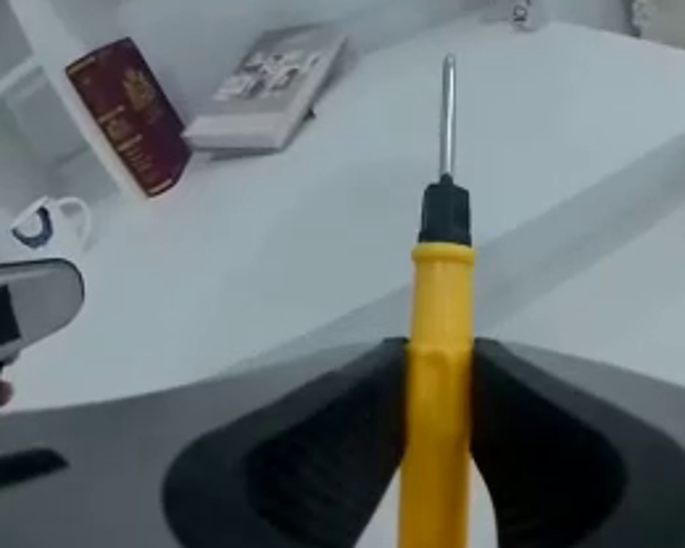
**Farther one, the screwdriver @ (436,378) or the spot at (457,22)? Answer in a sentence.**
Between the screwdriver @ (436,378) and the spot at (457,22), the more distant from the lens is the spot at (457,22).

**Any idea how far the spot at (465,175) is from the screwdriver @ (436,378)? Answer in a sentence.**
The direct distance between the spot at (465,175) and the screwdriver @ (436,378) works out to 25.2 centimetres.

**Could you check which is nearer to the camera, the spot at (465,175) or the spot at (385,30)? Answer in a sentence.**
Comparing how far the spot at (465,175) and the spot at (385,30) are from the camera, the nearer is the spot at (465,175).

**Checking: how far is the spot at (148,164) from my camera right now? Answer in a sentence.**
The camera is separated from the spot at (148,164) by 58.2 centimetres.

**What distance separates the spot at (293,299) from the camera? Answer in a sentence.**
The spot at (293,299) lies at roughly 31.8 centimetres from the camera.

**Quick check: how far is the spot at (385,30) from the spot at (293,299)? Answer in a sentence.**
The Euclidean distance from the spot at (385,30) to the spot at (293,299) measures 62.5 centimetres.

**distance camera the spot at (333,275)
Answer in a sentence.**
The estimated depth of the spot at (333,275) from the camera is 31.5 centimetres.

**Camera-to-spot at (306,264) range? Answer in a sentence.**
The depth of the spot at (306,264) is 34.0 centimetres.

